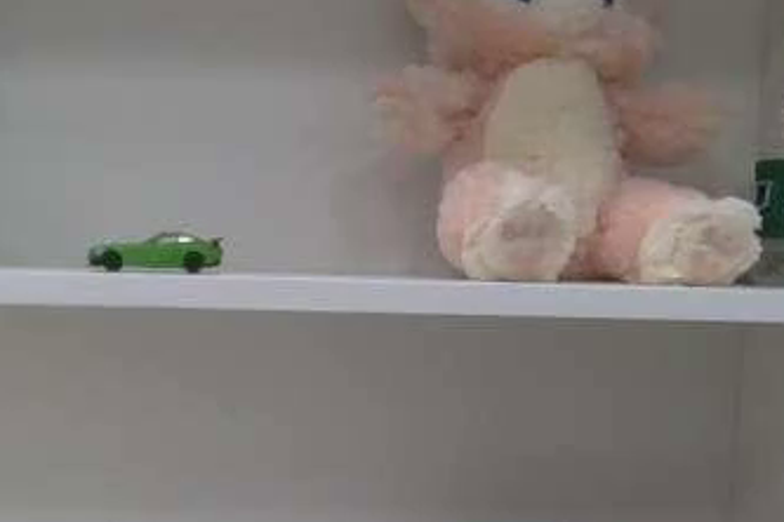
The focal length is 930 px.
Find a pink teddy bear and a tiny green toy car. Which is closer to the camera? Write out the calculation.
Pink teddy bear: at (535, 106), depth ≈ 62.8 cm
Tiny green toy car: at (168, 250), depth ≈ 56.6 cm
Depths: 56.6 < 62.8
Answer: tiny green toy car
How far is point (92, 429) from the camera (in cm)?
75.7
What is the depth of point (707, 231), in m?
0.551
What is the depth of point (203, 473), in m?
0.763
